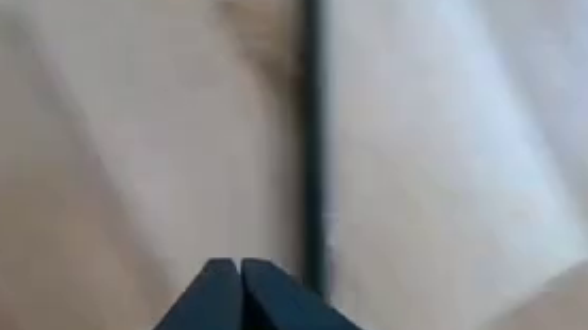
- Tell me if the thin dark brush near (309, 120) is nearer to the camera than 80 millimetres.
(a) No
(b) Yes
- (a) No
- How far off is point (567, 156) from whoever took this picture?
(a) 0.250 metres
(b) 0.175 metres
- (b) 0.175 metres
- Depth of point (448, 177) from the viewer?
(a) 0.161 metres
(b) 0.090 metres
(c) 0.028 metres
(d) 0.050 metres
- (a) 0.161 metres
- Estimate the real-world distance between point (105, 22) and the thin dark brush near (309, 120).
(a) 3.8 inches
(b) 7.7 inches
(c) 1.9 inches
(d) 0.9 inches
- (c) 1.9 inches
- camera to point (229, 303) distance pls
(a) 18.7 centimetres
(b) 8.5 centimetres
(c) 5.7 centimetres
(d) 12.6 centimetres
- (b) 8.5 centimetres
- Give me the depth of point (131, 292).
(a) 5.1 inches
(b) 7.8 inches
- (a) 5.1 inches
